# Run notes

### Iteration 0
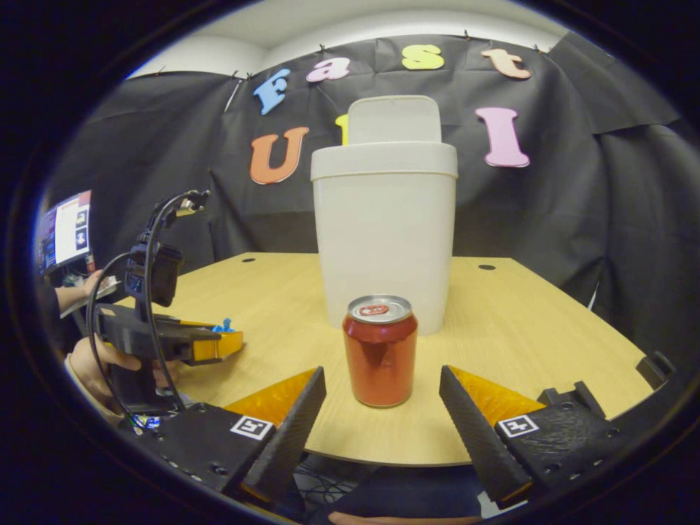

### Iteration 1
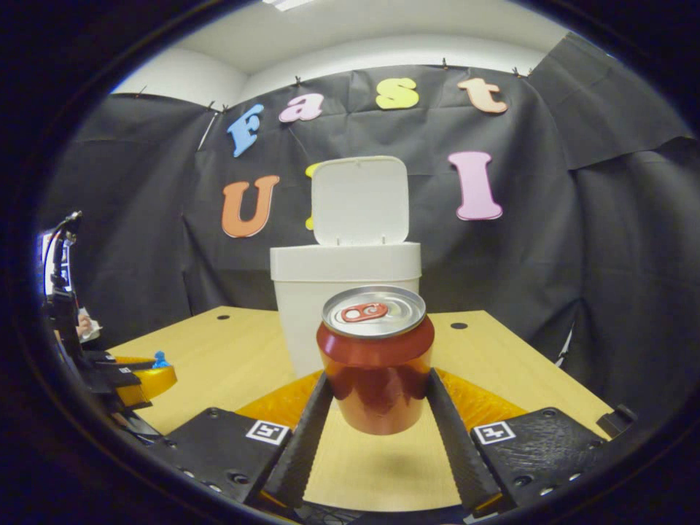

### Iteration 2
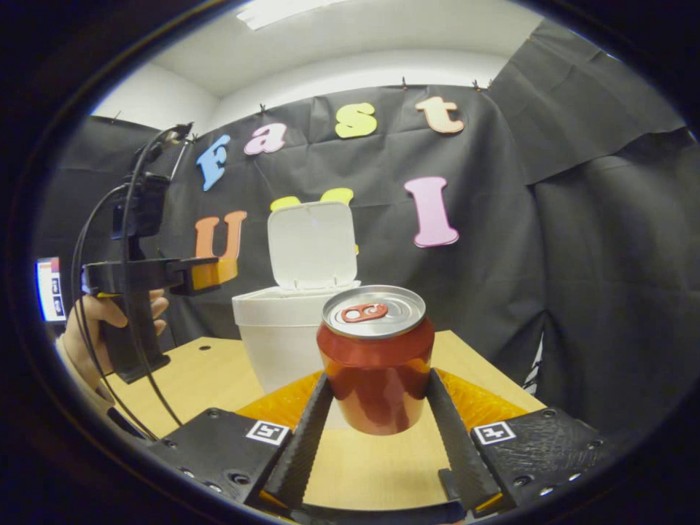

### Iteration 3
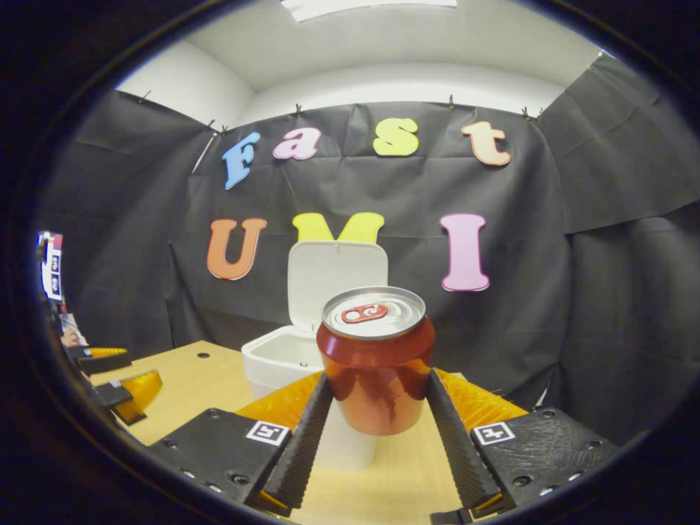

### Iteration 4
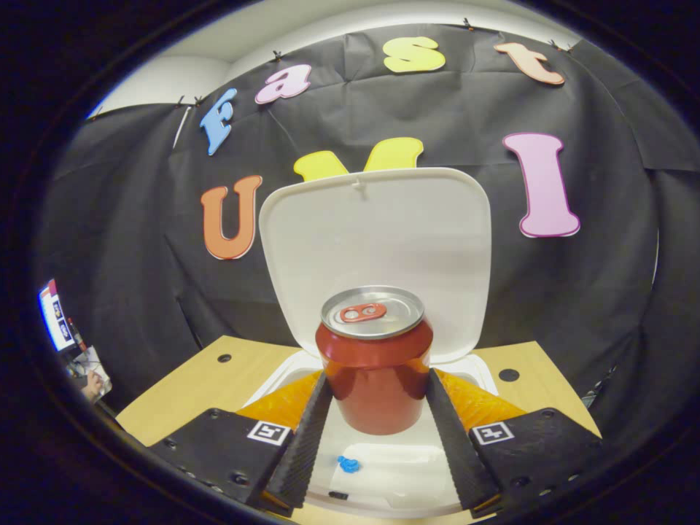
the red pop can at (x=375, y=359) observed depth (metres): 0.09
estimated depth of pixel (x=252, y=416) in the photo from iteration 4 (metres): 0.07
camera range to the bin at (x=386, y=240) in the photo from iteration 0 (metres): 0.29
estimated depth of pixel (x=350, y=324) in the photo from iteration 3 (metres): 0.10
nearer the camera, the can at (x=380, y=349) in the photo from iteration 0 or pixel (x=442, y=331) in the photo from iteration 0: can at (x=380, y=349) in the photo from iteration 0
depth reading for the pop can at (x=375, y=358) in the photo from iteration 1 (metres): 0.09
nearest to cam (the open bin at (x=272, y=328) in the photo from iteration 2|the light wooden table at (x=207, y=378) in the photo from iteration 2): open bin
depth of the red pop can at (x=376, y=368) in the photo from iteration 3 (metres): 0.09
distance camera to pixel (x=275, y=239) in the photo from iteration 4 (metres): 0.20
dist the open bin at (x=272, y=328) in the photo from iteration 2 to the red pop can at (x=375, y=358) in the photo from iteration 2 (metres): 0.26
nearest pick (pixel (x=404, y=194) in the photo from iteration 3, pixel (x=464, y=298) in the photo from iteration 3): pixel (x=464, y=298) in the photo from iteration 3
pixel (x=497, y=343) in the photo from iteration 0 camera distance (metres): 0.26
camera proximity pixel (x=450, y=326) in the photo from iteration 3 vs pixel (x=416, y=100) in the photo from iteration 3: pixel (x=450, y=326) in the photo from iteration 3
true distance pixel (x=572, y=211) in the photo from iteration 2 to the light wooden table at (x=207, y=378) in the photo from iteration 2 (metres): 1.29
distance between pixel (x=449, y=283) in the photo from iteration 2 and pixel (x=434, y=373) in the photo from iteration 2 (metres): 0.74
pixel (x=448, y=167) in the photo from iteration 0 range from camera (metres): 0.24
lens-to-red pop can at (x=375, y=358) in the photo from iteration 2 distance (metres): 0.09
